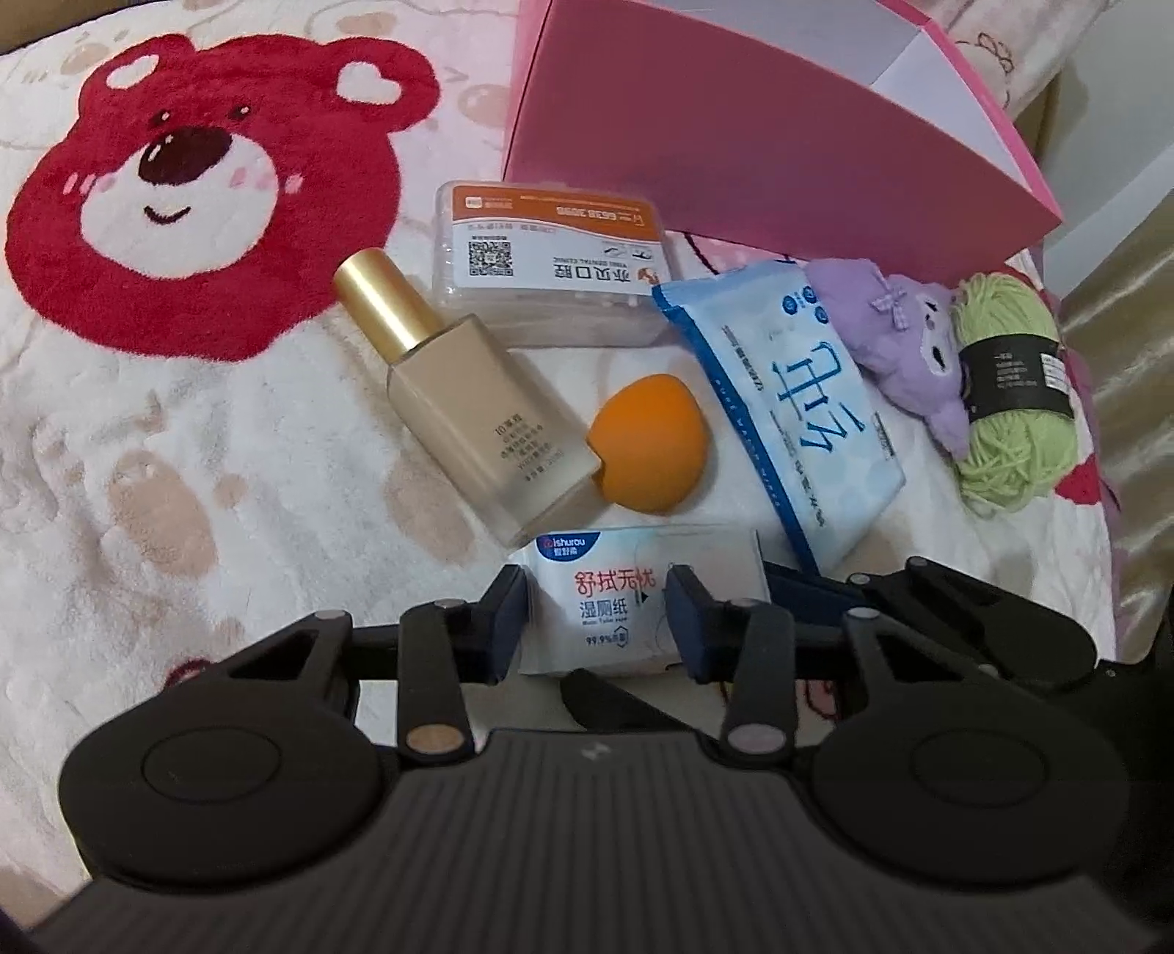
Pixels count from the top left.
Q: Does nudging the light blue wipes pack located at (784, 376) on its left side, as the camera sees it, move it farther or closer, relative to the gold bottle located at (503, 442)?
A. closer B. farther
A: B. farther
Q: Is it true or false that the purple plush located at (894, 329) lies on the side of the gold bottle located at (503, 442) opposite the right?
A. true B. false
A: B. false
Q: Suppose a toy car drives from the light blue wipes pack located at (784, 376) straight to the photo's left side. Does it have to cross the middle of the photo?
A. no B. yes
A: B. yes
